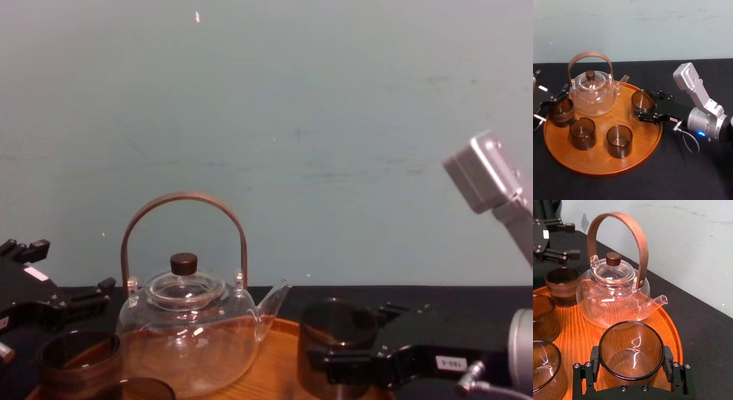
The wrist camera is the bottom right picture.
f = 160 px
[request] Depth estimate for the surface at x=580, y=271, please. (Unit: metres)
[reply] 0.478
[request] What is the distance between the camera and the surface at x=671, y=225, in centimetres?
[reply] 41.5
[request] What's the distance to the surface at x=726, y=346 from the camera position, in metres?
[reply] 0.305
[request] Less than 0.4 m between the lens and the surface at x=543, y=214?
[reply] no
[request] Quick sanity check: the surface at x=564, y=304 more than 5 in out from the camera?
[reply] yes
